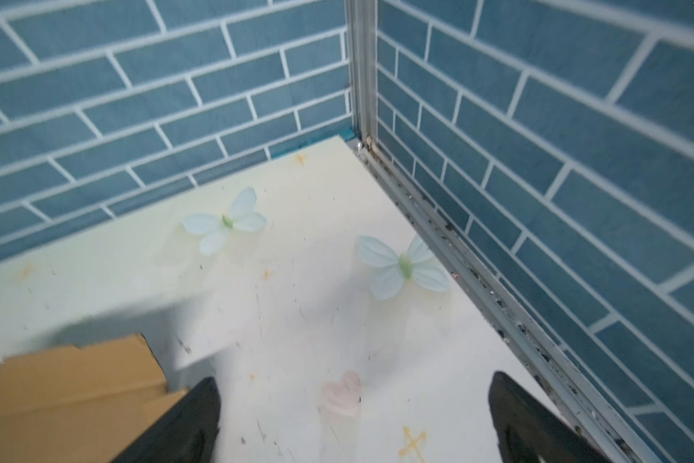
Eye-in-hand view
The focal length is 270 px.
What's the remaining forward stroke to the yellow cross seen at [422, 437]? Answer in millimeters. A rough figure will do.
66 mm.

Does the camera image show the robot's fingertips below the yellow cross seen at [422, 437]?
No.

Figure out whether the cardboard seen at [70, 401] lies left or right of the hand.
Left.

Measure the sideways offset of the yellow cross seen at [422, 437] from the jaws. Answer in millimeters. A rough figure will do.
Right: 61 mm.

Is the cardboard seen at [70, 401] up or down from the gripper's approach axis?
Down.

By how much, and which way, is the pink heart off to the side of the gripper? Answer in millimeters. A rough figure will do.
Left: 5 mm.

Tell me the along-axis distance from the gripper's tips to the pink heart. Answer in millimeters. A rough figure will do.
95 mm.

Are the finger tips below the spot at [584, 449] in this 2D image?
No.

